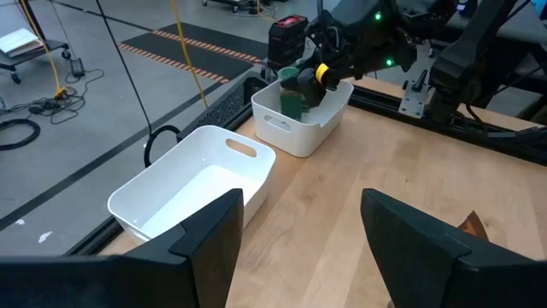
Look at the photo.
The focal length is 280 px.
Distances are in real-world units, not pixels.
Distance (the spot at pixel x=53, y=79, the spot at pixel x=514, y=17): 294 cm
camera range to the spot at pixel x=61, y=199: 141 cm
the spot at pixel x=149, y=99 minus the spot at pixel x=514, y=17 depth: 138 cm
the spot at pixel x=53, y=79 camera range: 227 cm
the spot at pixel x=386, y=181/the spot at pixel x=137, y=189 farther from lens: the spot at pixel x=386, y=181
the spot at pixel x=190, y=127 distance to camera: 101 cm
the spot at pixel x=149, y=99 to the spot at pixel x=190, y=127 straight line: 139 cm
